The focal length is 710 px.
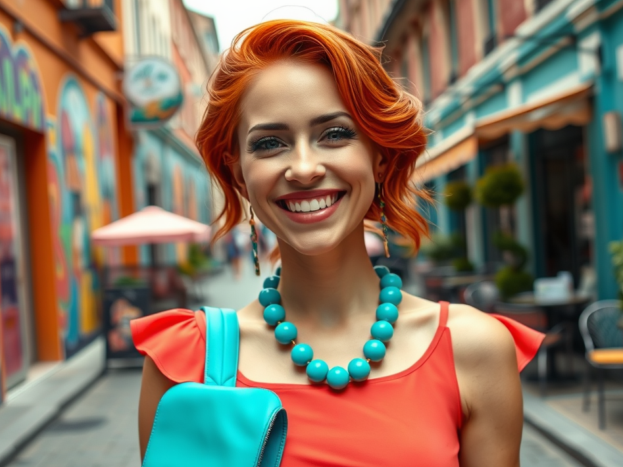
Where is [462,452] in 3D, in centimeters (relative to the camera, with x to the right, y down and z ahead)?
(34, 50, 161)

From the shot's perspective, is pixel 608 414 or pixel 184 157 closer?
pixel 608 414

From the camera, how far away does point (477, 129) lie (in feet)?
27.8

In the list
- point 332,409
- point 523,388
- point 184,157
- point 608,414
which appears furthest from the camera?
point 184,157

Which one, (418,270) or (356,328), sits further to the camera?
(418,270)

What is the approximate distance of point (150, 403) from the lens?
5.46 feet

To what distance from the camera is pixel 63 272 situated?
969 centimetres

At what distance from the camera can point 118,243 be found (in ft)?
33.5

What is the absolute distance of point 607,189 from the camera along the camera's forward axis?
785 cm

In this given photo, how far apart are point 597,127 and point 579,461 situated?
4.31 m

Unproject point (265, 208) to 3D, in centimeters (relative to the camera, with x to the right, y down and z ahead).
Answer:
(-10, -6, 158)

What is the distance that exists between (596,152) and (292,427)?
295 inches

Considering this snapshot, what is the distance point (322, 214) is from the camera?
61.3 inches

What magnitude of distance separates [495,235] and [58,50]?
6472 millimetres

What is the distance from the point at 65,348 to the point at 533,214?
6.94 meters

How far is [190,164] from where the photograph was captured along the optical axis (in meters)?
29.5

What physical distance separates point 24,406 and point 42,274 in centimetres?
259

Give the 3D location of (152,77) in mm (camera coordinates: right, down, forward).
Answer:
(-2916, -2873, 12980)

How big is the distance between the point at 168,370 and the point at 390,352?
1.71ft

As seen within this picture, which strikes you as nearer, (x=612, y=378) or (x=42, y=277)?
(x=612, y=378)

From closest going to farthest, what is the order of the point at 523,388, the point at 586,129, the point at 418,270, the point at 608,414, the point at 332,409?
the point at 332,409
the point at 608,414
the point at 523,388
the point at 586,129
the point at 418,270

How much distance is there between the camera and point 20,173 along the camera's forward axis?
29.6 ft

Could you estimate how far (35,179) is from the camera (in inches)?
361
